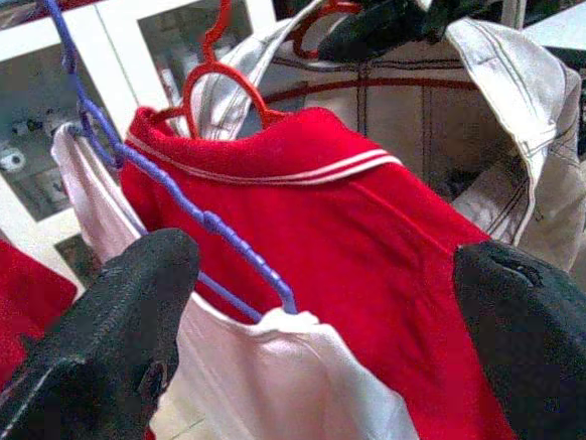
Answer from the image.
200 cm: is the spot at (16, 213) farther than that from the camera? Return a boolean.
false
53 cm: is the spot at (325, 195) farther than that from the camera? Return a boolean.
false
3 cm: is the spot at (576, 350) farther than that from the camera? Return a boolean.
true
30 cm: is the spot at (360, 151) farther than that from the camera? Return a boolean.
false
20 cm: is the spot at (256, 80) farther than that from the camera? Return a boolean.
true
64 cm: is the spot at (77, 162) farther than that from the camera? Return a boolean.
false
